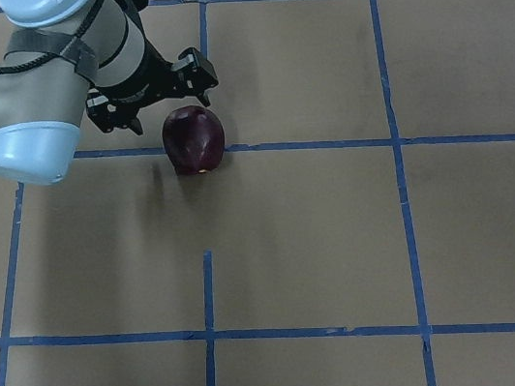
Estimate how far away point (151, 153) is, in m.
0.885
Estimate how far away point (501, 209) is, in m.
0.829
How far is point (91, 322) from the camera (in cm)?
79.9
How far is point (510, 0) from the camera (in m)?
0.950
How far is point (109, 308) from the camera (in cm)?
80.3
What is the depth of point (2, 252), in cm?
83.8
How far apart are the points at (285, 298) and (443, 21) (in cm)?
45.5
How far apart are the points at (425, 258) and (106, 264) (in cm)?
38.4
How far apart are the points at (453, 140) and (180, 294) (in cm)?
40.0
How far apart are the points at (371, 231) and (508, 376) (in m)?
0.216
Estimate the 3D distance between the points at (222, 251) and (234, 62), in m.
0.272
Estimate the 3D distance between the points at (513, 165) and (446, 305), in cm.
20.6
